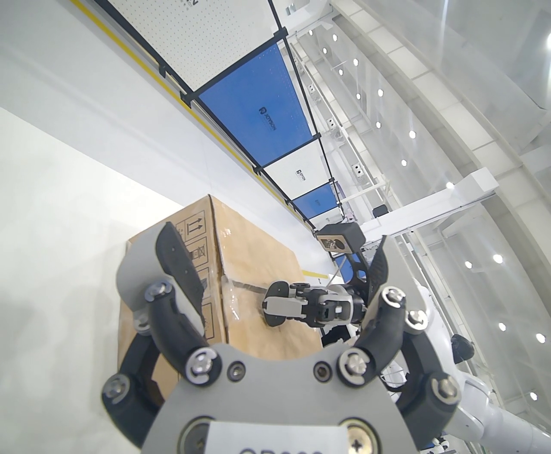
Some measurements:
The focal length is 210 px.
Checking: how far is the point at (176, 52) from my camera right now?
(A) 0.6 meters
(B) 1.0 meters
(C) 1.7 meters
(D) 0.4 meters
C
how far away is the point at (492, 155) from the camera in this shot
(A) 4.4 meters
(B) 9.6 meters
A
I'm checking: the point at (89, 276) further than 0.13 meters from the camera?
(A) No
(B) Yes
B
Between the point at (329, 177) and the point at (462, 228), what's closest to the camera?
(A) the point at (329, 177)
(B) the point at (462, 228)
A
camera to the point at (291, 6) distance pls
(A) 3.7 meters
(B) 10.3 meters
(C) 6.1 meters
C
